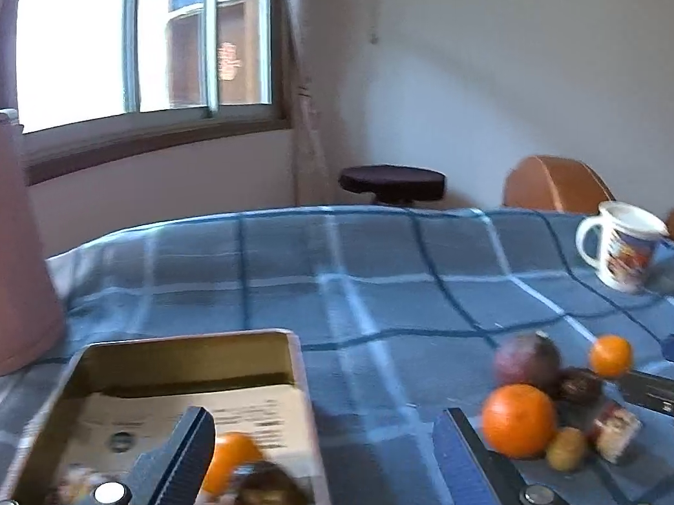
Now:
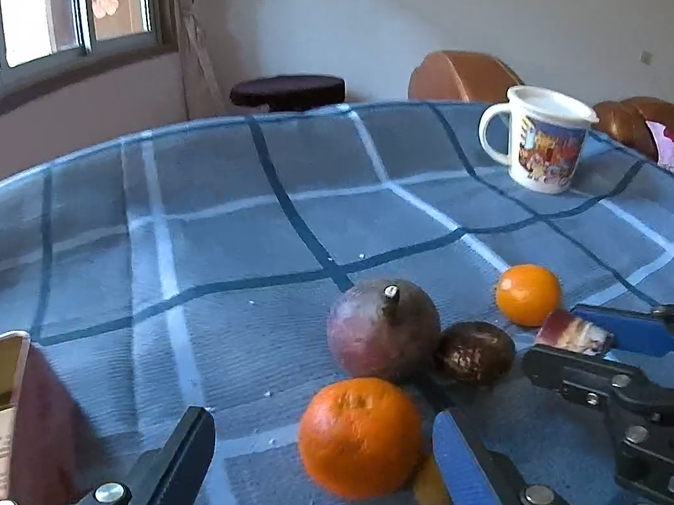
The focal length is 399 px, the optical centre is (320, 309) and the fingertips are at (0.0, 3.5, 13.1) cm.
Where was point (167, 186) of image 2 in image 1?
[346, 254]
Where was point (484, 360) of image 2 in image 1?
[589, 388]
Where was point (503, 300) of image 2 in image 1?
[596, 359]
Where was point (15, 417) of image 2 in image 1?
[293, 389]
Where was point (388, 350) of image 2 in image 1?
[535, 372]
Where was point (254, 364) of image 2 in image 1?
[441, 382]
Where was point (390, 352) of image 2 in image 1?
[536, 374]
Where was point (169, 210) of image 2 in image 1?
[350, 272]
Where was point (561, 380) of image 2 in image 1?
[646, 393]
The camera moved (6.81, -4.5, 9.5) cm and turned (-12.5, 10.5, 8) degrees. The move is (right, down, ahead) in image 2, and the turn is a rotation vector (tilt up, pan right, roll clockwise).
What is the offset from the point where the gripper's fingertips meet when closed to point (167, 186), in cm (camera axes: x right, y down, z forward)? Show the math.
Match in image 1: (346, 254)
Lens distortion: too large to triangulate
Estimated depth ≈ 31.4 cm
Right of the camera ≈ -13.3 cm
Down from the camera ≈ -10.6 cm
Offset = (right, down, depth) - fingertips = (-13.3, -10.6, 31.4) - (0.0, 3.5, 13.1) = (-13.3, -14.1, 18.3) cm
Is that point where the fingertips would close? no
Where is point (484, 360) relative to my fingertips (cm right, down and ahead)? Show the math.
Match in image 1: (589, 388)
Lens distortion: too large to triangulate
Estimated depth ≈ 16.7 cm
Right of the camera ≈ 7.4 cm
Down from the camera ≈ 2.3 cm
Offset = (right, down, depth) - fingertips = (7.4, 2.3, 16.7) - (0.0, 3.5, 13.1) = (7.4, -1.2, 3.6) cm
Is that point where the fingertips would close? no
